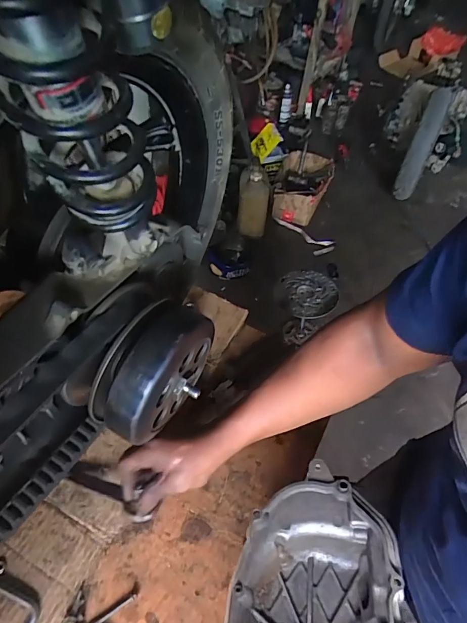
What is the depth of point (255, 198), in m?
1.674
